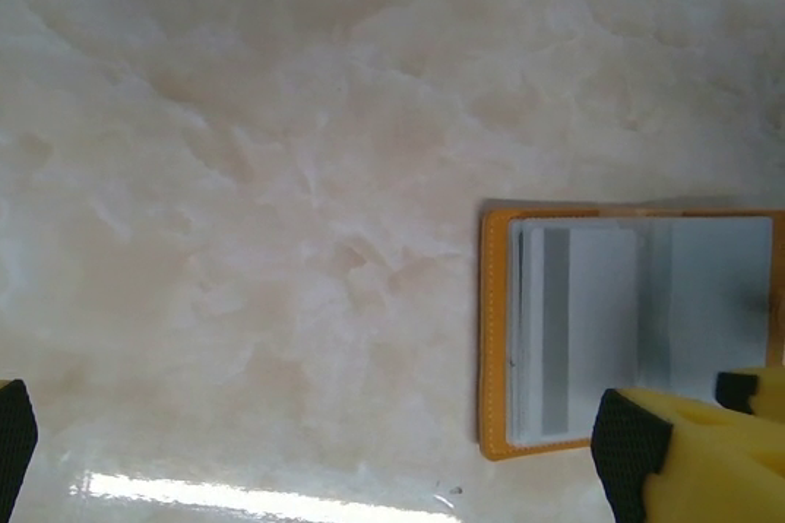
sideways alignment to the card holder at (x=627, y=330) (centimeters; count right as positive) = +13.6
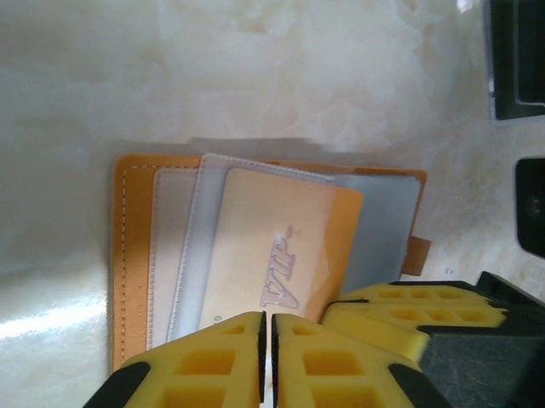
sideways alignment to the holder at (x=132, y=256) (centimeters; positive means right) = -4.5
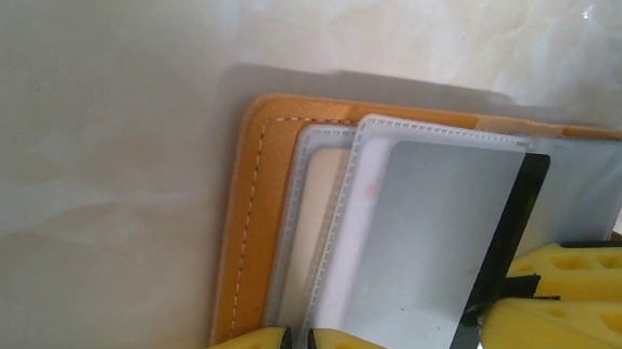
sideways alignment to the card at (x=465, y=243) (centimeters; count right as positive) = +4.6
